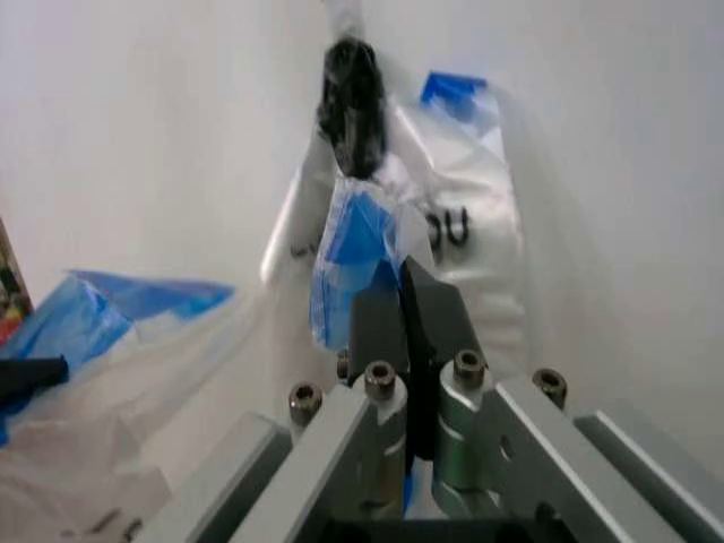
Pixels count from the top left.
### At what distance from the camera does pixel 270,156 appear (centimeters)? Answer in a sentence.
The range from the camera to pixel 270,156 is 51 centimeters.

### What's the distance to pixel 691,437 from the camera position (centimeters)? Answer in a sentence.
The distance from the camera to pixel 691,437 is 42 centimeters.

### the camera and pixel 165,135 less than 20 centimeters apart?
no

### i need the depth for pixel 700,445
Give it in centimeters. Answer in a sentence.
Along the camera's viewing axis, pixel 700,445 is 41 centimeters out.

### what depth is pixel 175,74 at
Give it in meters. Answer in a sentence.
In camera coordinates, pixel 175,74 has a depth of 0.53 meters.

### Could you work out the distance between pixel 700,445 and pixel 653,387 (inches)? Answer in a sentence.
The real-world distance between pixel 700,445 and pixel 653,387 is approximately 3 inches.

